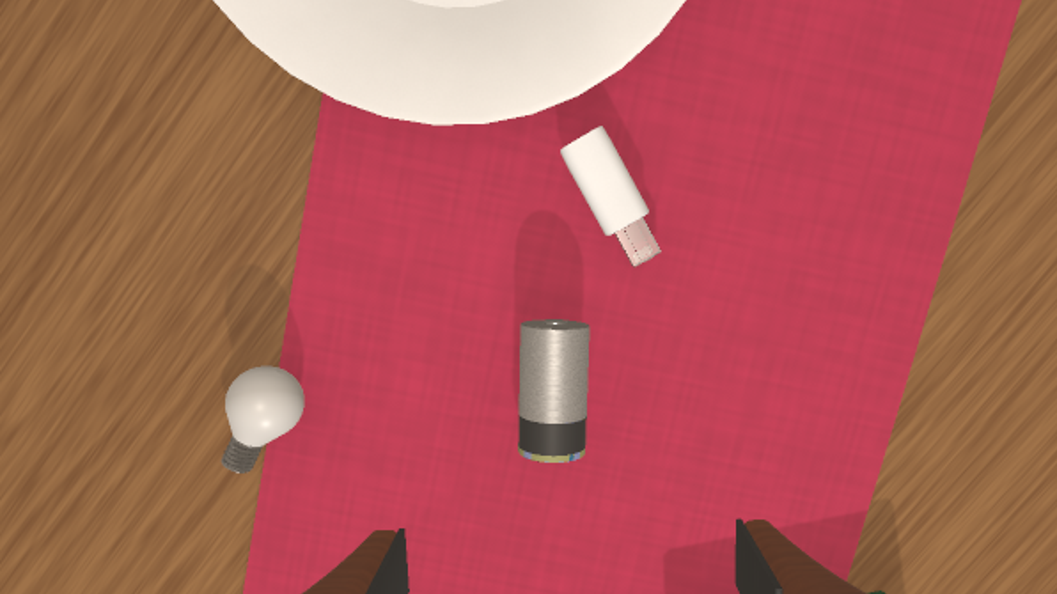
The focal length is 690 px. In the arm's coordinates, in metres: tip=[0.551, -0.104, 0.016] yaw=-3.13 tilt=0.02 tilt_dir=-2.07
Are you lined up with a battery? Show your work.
Battery: pixel (552, 390)
Where the gripper would land: (565, 428)
Offset right in the picture ≈ -0.005 m
Offset up in the picture ≈ 0.014 m
Picture right, in the arm's axes = (cos(yaw), sin(yaw)) = (cos(-3.13), sin(-3.13)) = (-1.000, -0.012)
Picture up, in the arm's axes = (-sin(yaw), cos(yaw)) = (0.012, -1.000)
Move = offset right × picture right + offset up × picture up = -0.005 × (-1.000, -0.012) + 0.014 × (0.012, -1.000) = (0.005, -0.014) m
New position = tip + move = (0.551, -0.104) + (0.005, -0.014) = (0.556, -0.118) m
Length of the move = √(0.005² + (-0.014)²) = 0.015 m
Lined up (within 0.02 m)? 0.015 < 0.02, so yes
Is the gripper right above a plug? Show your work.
Plug: pixel (610, 194)
Where the gripper would land: (565, 428)
Offset right in the picture ≈ 0.018 m
Offset up in the picture ≈ 0.084 m
Picture right, in the arm's axes = (cos(yaw), sin(yaw)) = (cos(-3.13), sin(-3.13)) = (-1.000, -0.012)
Picture up, in the arm's axes = (-sin(yaw), cos(yaw)) = (0.012, -1.000)
Move = offset right × picture right + offset up × picture up = 0.018 × (-1.000, -0.012) + 0.084 × (0.012, -1.000) = (-0.017, -0.084) m
New position = tip + move = (0.551, -0.104) + (-0.017, -0.084) = (0.534, -0.188) m
Length of the move = √((-0.017)² + (-0.084)²) = 0.086 m
Lined up (within 0.02 m)? 0.086 ≥ 0.02, so no
